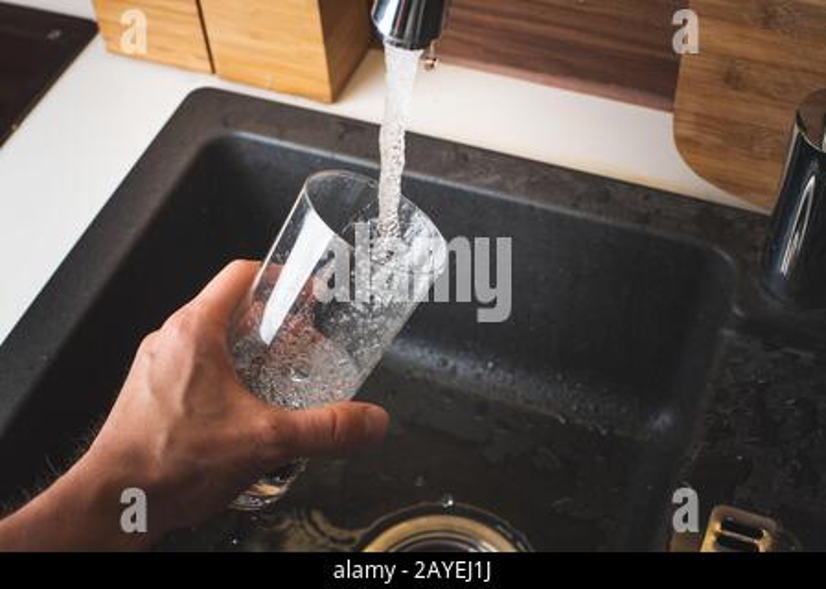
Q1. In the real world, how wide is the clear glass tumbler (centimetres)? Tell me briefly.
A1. Probably around 6.7cm.

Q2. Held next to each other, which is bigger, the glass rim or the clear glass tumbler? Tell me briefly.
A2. The clear glass tumbler wins.

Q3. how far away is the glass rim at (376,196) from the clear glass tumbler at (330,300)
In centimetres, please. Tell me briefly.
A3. 7.9cm or so.

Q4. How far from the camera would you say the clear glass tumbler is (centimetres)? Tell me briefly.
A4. 74.4cm or so.

